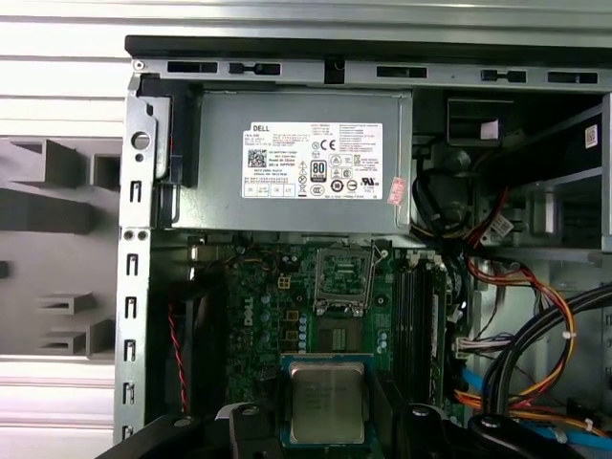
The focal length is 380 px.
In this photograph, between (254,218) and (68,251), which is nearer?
(254,218)

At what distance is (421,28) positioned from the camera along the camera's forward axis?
37.3cm

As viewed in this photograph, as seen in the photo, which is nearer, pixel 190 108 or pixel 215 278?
pixel 190 108

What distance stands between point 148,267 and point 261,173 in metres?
0.08

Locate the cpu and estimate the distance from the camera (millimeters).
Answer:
(327, 403), 150 millimeters

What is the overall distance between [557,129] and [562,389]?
0.25 metres

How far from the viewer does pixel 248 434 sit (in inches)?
3.63

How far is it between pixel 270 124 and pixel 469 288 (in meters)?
0.25

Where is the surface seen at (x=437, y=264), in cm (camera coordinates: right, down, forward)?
(11.5, 2.7, 33.1)

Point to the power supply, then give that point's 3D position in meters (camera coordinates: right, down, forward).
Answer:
(306, 158), at (0.000, -0.042, 0.209)

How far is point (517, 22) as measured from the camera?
0.37 m

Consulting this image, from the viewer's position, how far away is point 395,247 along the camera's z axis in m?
0.35

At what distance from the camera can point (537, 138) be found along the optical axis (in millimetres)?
275

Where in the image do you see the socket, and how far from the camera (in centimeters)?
(343, 277), 34.8 centimeters

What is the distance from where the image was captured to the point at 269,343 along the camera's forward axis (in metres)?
0.35

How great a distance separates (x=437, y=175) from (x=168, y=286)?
263 mm

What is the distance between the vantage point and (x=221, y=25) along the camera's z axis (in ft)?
1.23

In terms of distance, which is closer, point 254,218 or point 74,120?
point 254,218

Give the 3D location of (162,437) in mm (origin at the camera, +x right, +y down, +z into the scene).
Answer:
(-35, 50, 92)

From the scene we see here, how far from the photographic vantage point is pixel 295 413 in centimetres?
15.1
